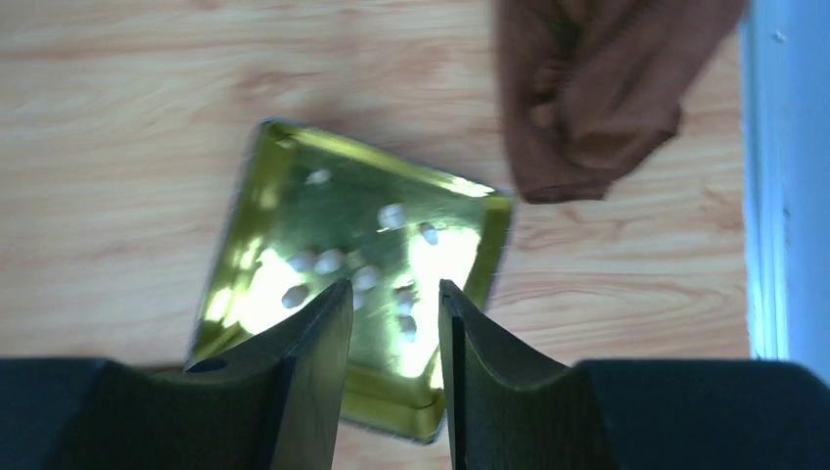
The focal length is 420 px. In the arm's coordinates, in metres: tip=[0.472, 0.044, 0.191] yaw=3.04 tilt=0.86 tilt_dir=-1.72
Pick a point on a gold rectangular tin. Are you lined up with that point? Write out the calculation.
Gold rectangular tin: at (295, 214)
Spot straight below the gripper: (393, 257)
Error right in the picture: about -0.073 m
Error up in the picture: about 0.032 m
Picture right, in the arm's axes = (cos(yaw), sin(yaw)) = (cos(3.04), sin(3.04)) = (-0.995, 0.101)
Picture up, in the arm's axes = (-sin(yaw), cos(yaw)) = (-0.101, -0.995)
Move = error right * picture right + error up * picture up = -0.073 * (-0.995, 0.101) + 0.032 * (-0.101, -0.995) = (0.069, -0.039) m
New position = tip + move = (0.472, 0.044) + (0.069, -0.039) = (0.541, 0.005) m
Length of the move = sqrt(0.069^2 + (-0.039)^2) = 0.079 m
Lined up (within 0.02 m)? 0.079 >= 0.02, so no
